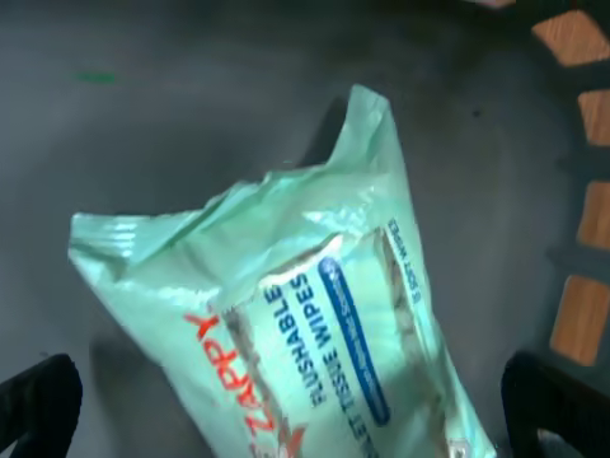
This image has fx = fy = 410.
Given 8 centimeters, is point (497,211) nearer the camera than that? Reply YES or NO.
NO.

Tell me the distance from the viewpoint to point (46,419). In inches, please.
That's 3.2 inches.

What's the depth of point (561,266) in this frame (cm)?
That's 12.5 centimeters.

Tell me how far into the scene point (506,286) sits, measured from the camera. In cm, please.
Somewhere near 13.1 centimeters.

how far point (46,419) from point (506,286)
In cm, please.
~12.7 centimeters

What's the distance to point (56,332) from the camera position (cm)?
It's about 10.3 centimeters away.

